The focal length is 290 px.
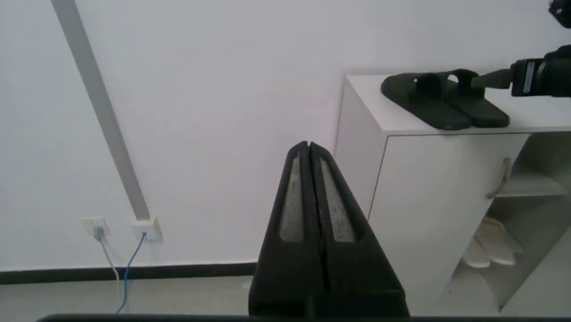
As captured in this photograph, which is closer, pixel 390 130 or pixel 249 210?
pixel 390 130

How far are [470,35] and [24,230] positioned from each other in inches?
43.25

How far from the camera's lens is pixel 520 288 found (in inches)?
25.32

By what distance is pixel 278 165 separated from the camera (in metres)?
0.669

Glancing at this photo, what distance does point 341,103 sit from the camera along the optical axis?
590 millimetres

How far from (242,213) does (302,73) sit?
0.382 meters

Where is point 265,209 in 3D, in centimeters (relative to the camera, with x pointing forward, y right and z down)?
(74.4, -5.0, 12.1)

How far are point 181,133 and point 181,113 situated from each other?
0.045 metres

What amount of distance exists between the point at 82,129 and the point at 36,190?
22.5cm

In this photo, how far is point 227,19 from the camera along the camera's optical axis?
49.8cm

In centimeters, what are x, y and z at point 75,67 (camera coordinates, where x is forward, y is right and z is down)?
(52.5, -37.2, -16.7)

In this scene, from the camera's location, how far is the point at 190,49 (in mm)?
519

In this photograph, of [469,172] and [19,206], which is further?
[19,206]

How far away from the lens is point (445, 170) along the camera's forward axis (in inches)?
16.20

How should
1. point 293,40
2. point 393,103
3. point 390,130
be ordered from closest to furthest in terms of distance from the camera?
point 390,130
point 393,103
point 293,40

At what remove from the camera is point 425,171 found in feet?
1.340

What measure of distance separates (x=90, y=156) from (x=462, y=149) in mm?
698

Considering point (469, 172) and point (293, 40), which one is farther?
point (293, 40)

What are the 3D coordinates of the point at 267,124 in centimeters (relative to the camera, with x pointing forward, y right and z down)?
(61.1, -3.6, -7.5)

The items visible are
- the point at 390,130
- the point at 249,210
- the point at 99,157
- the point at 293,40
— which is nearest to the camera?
the point at 390,130

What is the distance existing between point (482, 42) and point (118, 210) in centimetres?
86.1

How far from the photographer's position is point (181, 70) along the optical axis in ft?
1.765

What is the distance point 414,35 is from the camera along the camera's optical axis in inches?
20.98
